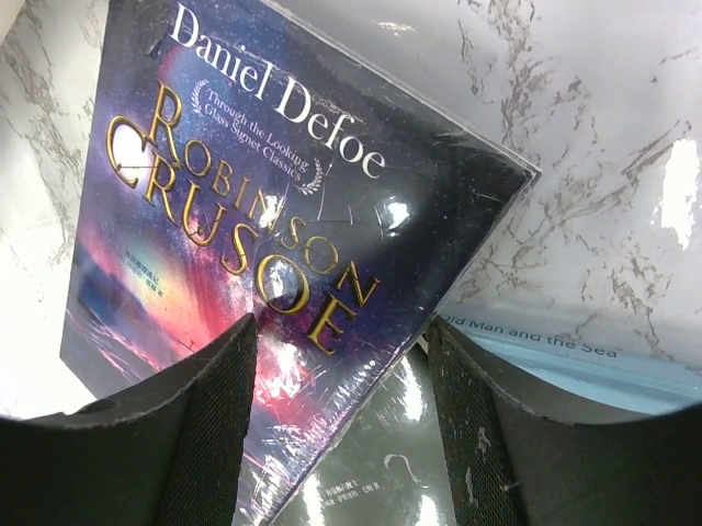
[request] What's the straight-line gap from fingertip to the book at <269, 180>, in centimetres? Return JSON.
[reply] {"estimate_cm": 5.5}
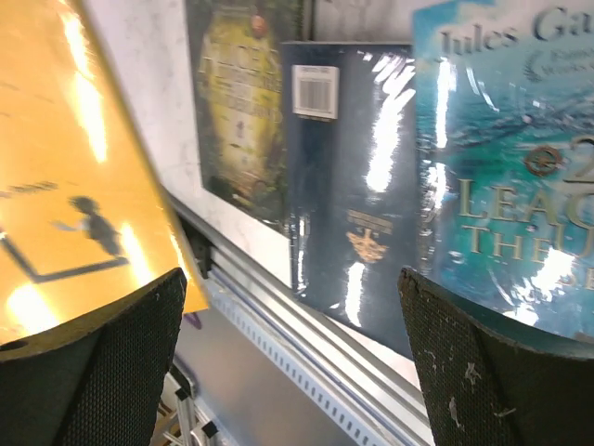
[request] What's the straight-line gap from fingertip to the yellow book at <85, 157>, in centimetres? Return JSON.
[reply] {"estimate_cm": 18.5}
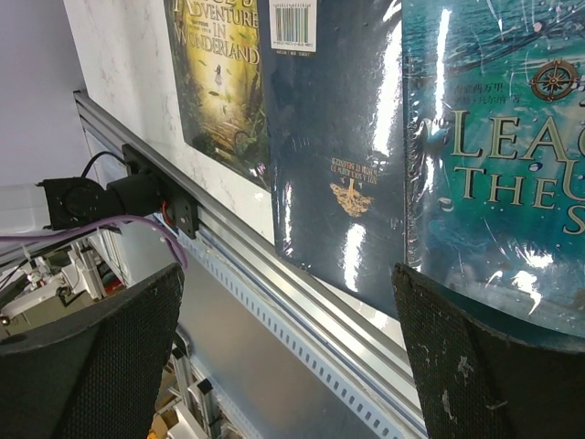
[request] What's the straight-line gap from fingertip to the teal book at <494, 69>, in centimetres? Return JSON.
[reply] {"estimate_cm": 11.1}
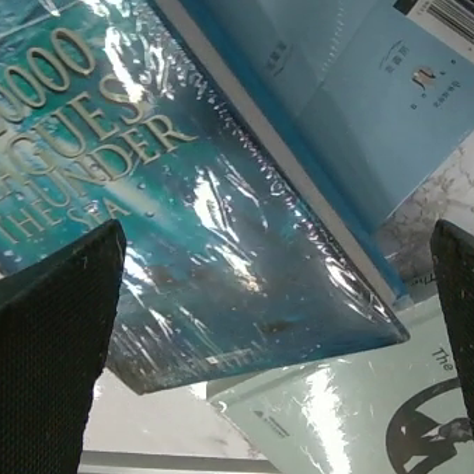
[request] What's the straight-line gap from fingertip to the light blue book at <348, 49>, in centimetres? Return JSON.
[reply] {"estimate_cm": 7.2}
